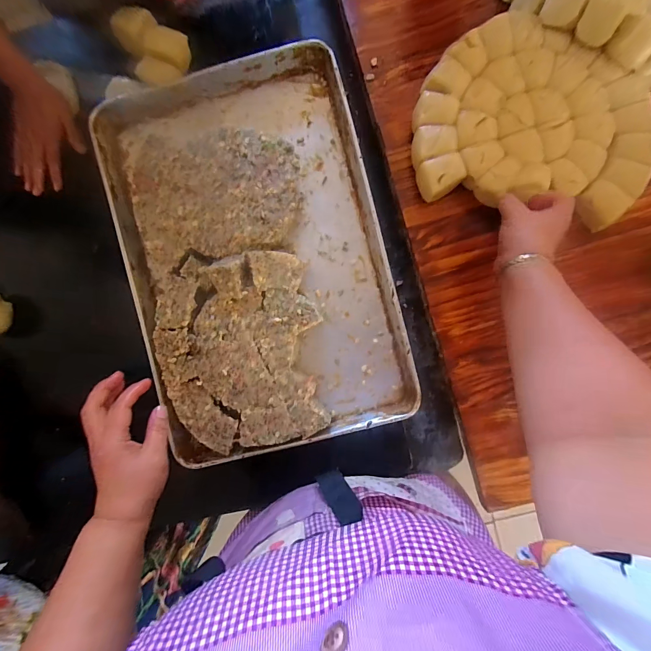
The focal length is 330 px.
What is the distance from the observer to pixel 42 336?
0.70 metres

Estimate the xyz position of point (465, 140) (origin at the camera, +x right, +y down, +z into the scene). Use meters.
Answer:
(0.200, -0.264, 0.477)

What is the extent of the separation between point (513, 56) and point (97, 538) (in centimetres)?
77.8

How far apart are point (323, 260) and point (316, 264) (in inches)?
0.54

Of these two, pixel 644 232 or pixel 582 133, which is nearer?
pixel 582 133

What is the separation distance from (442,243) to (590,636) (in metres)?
0.46

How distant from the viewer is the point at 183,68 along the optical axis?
22.27 inches

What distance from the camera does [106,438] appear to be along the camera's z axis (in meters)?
0.35

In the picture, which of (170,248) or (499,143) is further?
(170,248)

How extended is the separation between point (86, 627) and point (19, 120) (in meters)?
0.75

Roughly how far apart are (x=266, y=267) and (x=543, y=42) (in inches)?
19.92

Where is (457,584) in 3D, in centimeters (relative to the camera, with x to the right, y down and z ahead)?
(7.4, 14.5, 18.7)

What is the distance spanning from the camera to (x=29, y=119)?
0.57 m

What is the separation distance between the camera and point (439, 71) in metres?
0.48

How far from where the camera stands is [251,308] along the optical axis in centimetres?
51.7

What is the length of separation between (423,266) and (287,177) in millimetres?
253

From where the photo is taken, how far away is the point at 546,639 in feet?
0.52

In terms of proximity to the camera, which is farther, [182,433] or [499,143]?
[182,433]

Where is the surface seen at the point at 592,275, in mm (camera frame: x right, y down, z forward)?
(420, -79, 526)

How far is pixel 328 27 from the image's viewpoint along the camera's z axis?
57.6 centimetres

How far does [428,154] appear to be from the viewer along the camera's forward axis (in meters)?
0.48
